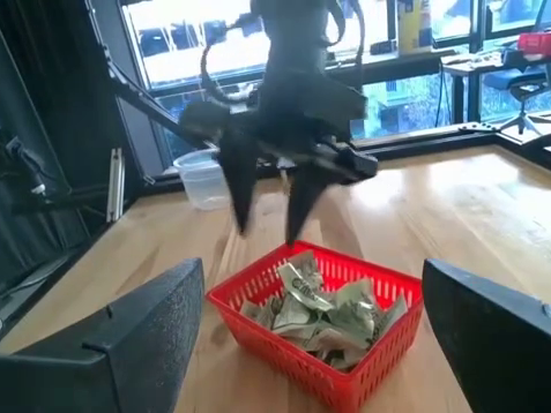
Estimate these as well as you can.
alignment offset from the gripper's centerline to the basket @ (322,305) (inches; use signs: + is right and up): 1, -5
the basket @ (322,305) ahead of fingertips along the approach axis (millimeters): 172
